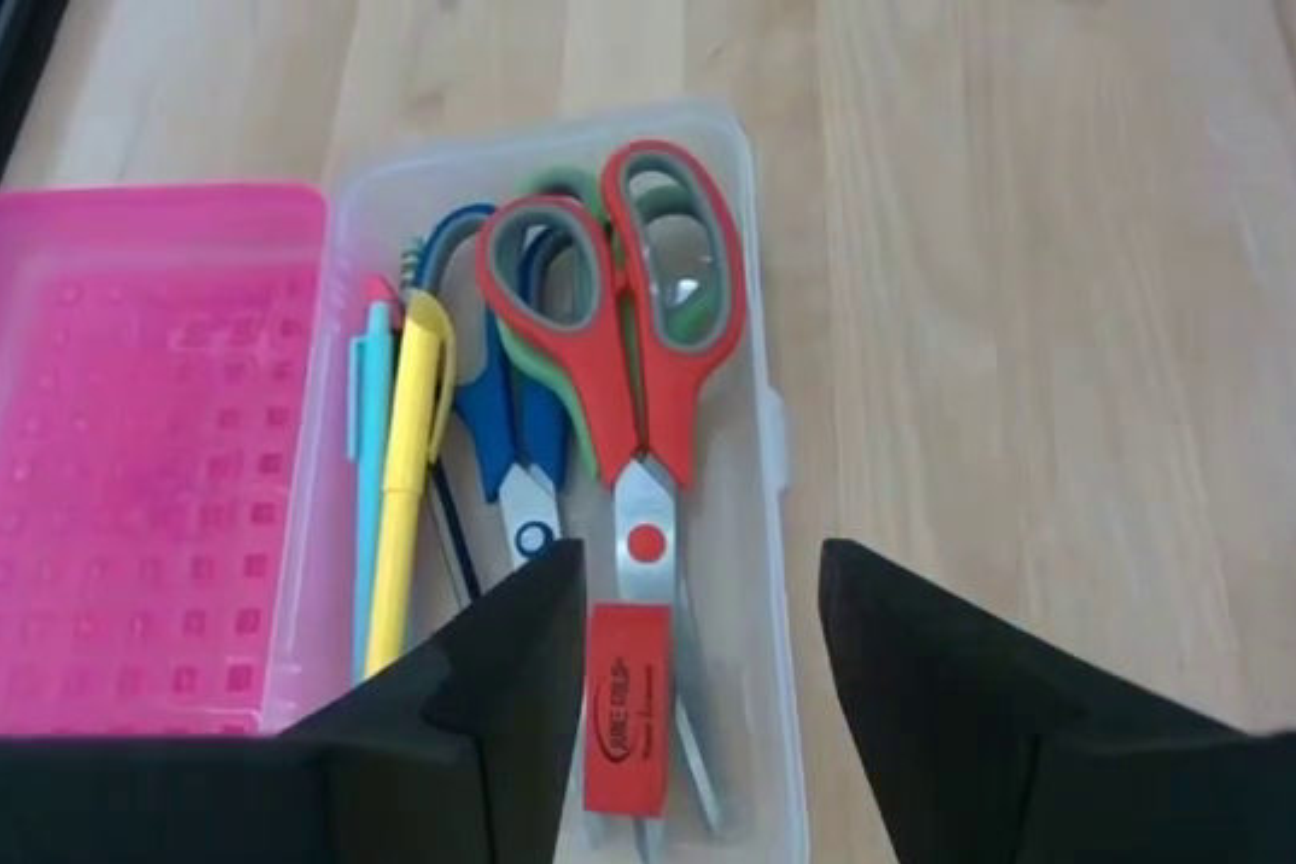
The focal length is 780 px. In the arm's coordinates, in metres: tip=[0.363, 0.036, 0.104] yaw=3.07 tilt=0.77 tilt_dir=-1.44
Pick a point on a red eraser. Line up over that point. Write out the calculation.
Red eraser: pixel (628, 710)
Going straight down, the gripper lands at: (752, 669)
Error right in the picture: about -0.029 m
Error up in the picture: about -0.011 m
Picture right, in the arm's axes = (cos(yaw), sin(yaw)) = (cos(3.07), sin(3.07)) = (-0.997, 0.072)
Picture up, in the arm's axes = (-sin(yaw), cos(yaw)) = (-0.072, -0.997)
Move = error right * picture right + error up * picture up = -0.029 * (-0.997, 0.072) + (-0.011) * (-0.072, -0.997) = (0.030, 0.009) m
Target = tip + move = (0.363, 0.036) + (0.030, 0.009) = (0.393, 0.045) m
Length of the move = sqrt(0.030^2 + 0.009^2) = 0.031 m
Already lined up (within 0.02 m)? 0.031 >= 0.02, so no
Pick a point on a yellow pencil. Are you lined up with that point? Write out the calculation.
Yellow pencil: pixel (411, 471)
Going straight down, the gripper lands at: (752, 669)
Error right in the picture: about -0.092 m
Error up in the picture: about 0.055 m
Picture right, in the arm's axes = (cos(yaw), sin(yaw)) = (cos(3.07), sin(3.07)) = (-0.997, 0.072)
Picture up, in the arm's axes = (-sin(yaw), cos(yaw)) = (-0.072, -0.997)
Move = error right * picture right + error up * picture up = -0.092 * (-0.997, 0.072) + 0.055 * (-0.072, -0.997) = (0.088, -0.061) m
Target = tip + move = (0.363, 0.036) + (0.088, -0.061) = (0.451, -0.025) m
Length of the move = sqrt(0.088^2 + (-0.061)^2) = 0.107 m
Lined up (within 0.02 m)? 0.107 >= 0.02, so no
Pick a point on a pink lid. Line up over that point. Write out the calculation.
Pink lid: pixel (88, 459)
Going straight down, the gripper lands at: (752, 669)
Error right in the picture: about -0.217 m
Error up in the picture: about 0.072 m
Picture right, in the arm's axes = (cos(yaw), sin(yaw)) = (cos(3.07), sin(3.07)) = (-0.997, 0.072)
Picture up, in the arm's axes = (-sin(yaw), cos(yaw)) = (-0.072, -0.997)
Move = error right * picture right + error up * picture up = -0.217 * (-0.997, 0.072) + 0.072 * (-0.072, -0.997) = (0.211, -0.087) m
Target = tip + move = (0.363, 0.036) + (0.211, -0.087) = (0.574, -0.051) m
Length of the move = sqrt(0.211^2 + (-0.087)^2) = 0.228 m
Already lined up (within 0.02 m)? 0.228 >= 0.02, so no
